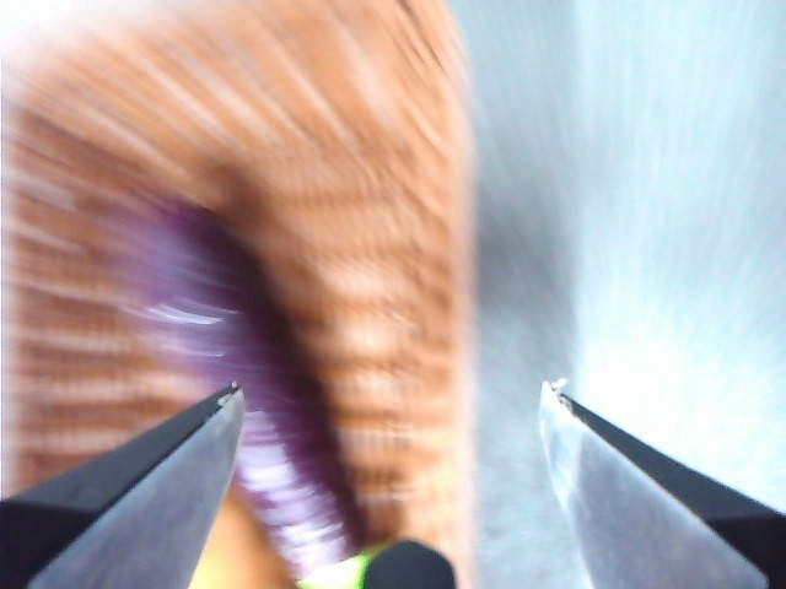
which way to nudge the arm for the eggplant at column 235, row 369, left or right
left
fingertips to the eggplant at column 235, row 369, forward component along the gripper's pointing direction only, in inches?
1.8
